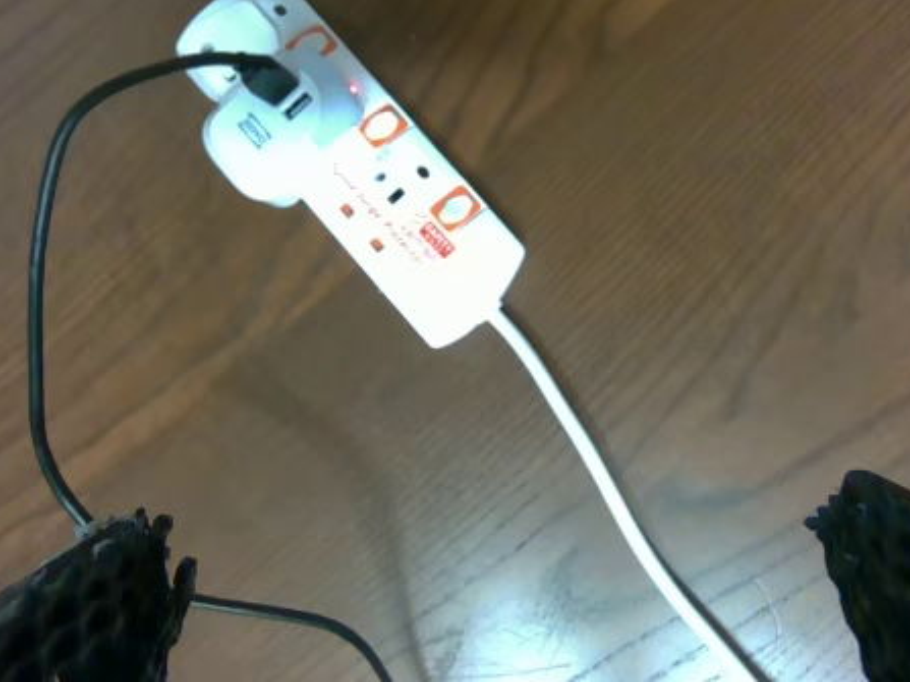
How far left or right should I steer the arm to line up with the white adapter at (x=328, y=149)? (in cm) 6.7cm left
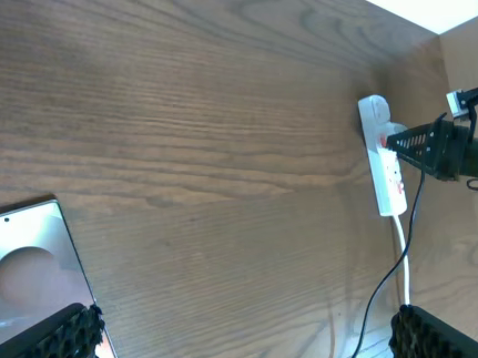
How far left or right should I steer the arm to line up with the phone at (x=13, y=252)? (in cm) 17.6cm left
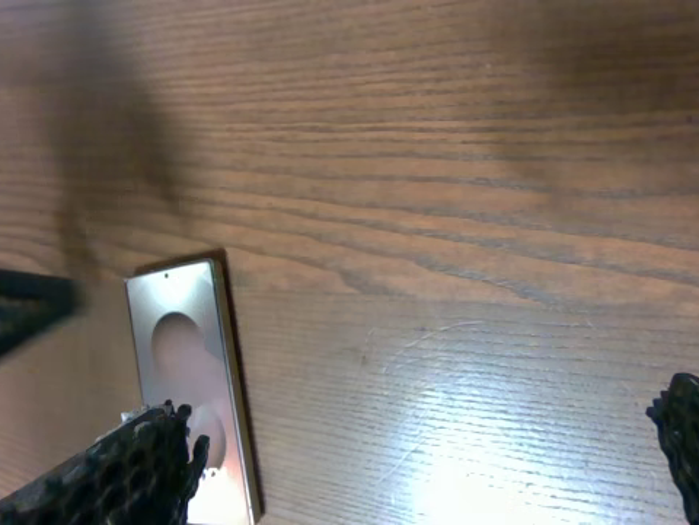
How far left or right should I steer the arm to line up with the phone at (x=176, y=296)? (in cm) 14.5cm left
